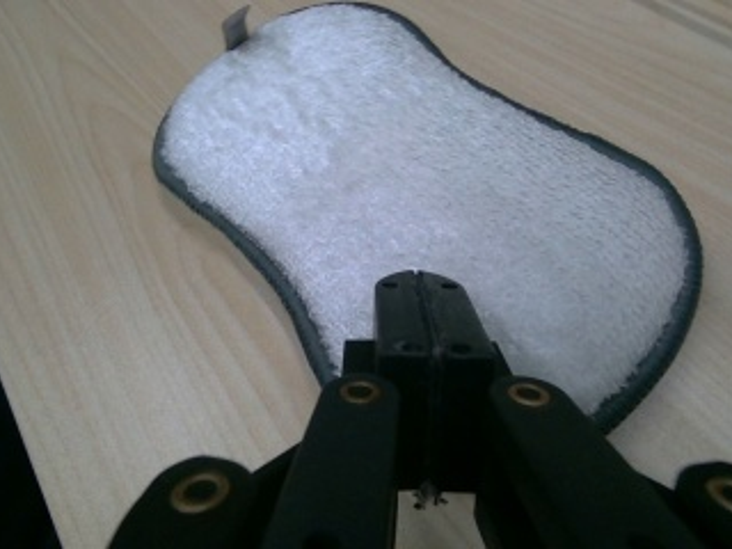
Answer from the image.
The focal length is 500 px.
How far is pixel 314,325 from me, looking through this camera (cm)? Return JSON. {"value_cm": 11.9}
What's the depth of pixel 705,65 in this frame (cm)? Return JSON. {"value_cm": 15.6}
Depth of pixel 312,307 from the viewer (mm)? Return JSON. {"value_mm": 122}
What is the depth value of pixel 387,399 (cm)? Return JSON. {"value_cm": 6.8}
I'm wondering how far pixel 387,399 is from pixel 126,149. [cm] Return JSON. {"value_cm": 16.1}
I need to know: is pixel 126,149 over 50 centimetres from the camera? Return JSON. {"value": false}
